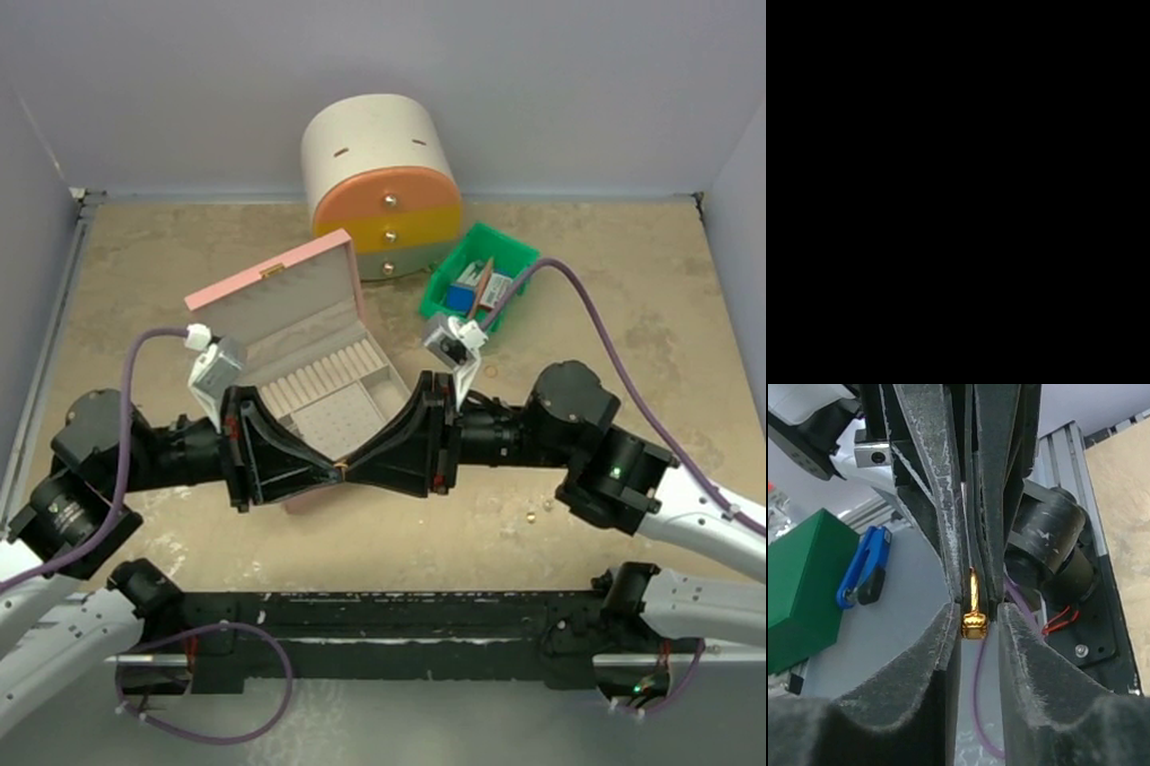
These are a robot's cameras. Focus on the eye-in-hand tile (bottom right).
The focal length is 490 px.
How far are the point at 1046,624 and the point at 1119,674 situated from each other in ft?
0.338

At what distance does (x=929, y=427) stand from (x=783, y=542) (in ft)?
2.537

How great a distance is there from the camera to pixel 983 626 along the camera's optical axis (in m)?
0.145

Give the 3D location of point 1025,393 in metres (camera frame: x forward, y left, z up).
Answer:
(0.170, -0.023, 0.064)

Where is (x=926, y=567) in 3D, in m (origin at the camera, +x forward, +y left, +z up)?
(0.741, 0.047, 0.011)

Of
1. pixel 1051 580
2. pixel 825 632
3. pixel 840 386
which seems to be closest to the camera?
pixel 840 386

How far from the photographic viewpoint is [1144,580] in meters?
0.509

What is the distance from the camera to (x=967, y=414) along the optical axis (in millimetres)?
155

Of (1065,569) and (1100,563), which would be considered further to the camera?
(1100,563)

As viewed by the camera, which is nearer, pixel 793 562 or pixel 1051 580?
pixel 1051 580

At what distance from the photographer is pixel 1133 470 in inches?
23.78

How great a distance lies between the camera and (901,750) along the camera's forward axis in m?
0.048

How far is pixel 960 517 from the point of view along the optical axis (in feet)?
0.498

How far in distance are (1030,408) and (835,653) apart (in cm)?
65.1

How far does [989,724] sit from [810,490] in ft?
2.105

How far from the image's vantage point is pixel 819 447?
0.509 m

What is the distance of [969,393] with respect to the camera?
0.154m

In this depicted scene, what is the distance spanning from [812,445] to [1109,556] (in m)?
0.344

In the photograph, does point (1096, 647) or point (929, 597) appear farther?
point (929, 597)

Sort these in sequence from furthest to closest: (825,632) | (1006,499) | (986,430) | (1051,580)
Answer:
(825,632), (1051,580), (1006,499), (986,430)

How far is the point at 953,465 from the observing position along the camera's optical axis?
15.3cm

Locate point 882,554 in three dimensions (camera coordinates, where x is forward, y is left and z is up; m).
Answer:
(0.803, 0.122, 0.034)

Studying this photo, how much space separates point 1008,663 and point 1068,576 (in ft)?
1.358
